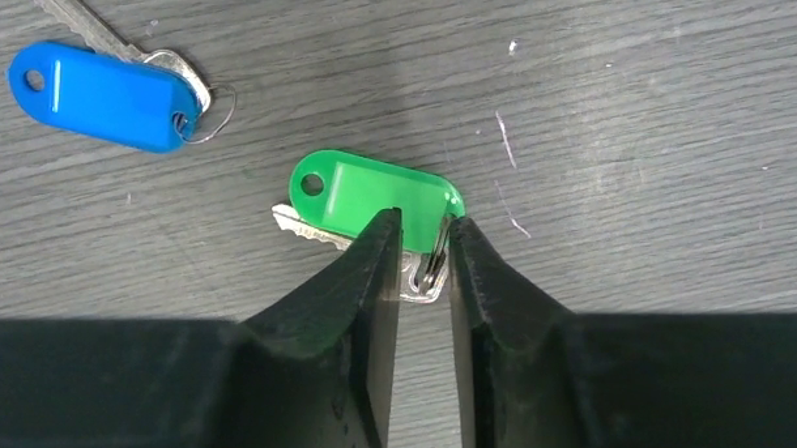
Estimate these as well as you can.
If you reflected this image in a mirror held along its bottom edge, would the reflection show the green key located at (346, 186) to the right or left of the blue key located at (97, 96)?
right
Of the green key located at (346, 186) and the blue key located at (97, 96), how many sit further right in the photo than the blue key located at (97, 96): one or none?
one
